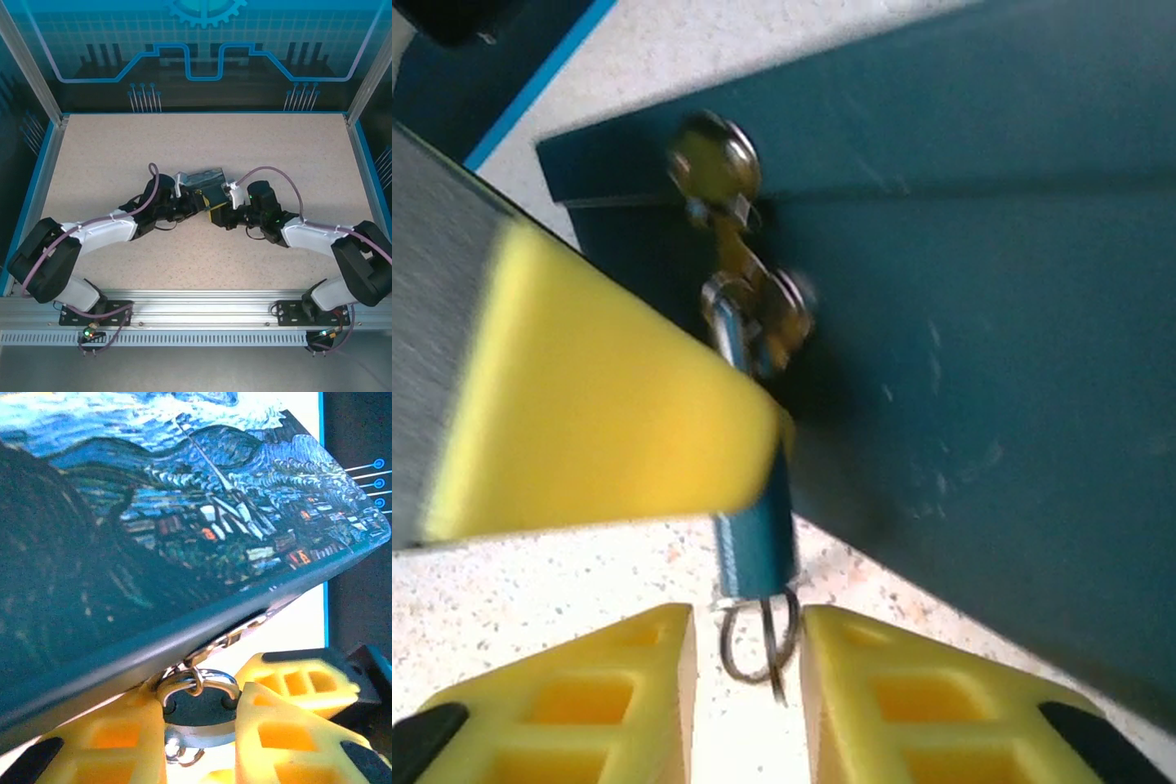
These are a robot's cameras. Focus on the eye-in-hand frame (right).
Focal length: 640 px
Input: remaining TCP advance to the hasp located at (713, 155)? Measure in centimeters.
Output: 2.6 cm ahead.
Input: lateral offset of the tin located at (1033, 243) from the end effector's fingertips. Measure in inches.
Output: Estimate: 1.0 in to the right.
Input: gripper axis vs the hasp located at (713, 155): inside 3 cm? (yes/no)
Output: No.
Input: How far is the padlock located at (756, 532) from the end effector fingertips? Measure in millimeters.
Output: Distance is 21 mm.
